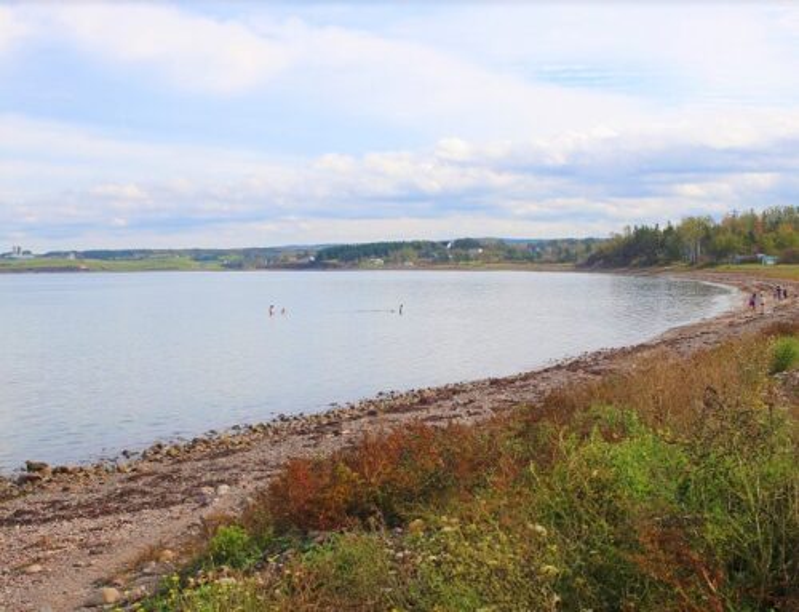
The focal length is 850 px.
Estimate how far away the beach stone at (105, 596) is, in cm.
904.7
